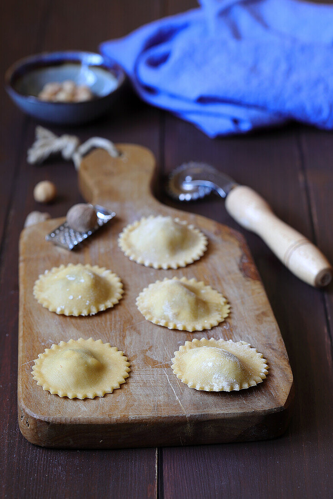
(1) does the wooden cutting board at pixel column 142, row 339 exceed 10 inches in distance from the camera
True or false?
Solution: true
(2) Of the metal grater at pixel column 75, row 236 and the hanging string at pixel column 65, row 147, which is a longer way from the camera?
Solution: The hanging string is more distant.
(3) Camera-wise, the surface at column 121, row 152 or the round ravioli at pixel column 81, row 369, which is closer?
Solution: Pretty sure it's the round ravioli at pixel column 81, row 369.
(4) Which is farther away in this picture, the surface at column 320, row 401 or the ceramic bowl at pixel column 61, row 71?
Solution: The ceramic bowl at pixel column 61, row 71 lies farther out.
